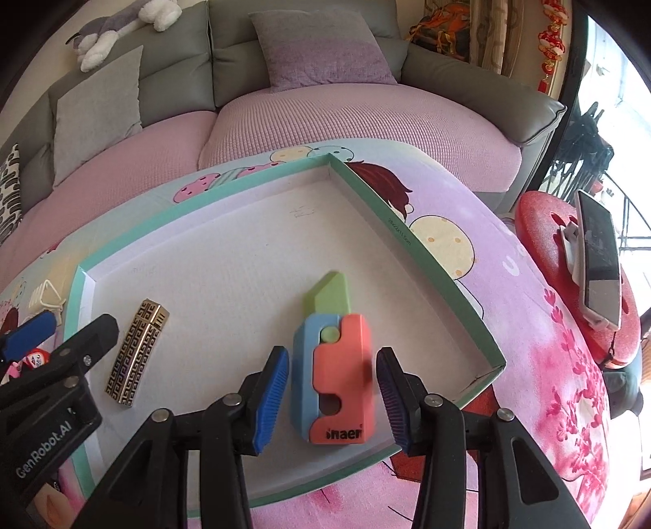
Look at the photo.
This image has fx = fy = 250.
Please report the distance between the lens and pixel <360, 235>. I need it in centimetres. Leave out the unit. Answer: 19.6
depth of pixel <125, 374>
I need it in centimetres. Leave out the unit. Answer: 11.9
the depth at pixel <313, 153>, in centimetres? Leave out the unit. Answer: 28.2
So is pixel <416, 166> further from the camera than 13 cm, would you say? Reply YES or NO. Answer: YES
